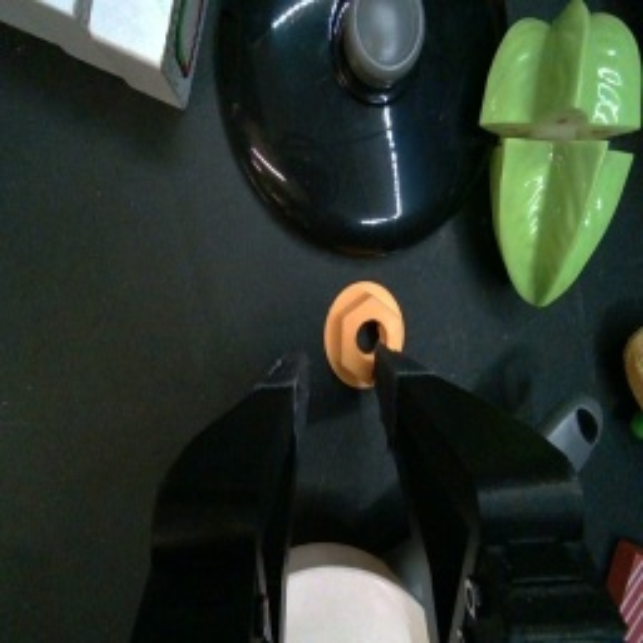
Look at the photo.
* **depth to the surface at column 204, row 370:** 16.1 centimeters
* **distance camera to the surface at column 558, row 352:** 18.3 centimeters
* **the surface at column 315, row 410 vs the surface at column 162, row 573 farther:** The surface at column 315, row 410
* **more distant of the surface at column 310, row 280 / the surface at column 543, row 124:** The surface at column 310, row 280
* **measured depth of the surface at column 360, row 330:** 16.4 centimeters
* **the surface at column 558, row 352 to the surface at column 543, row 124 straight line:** 8.7 centimeters
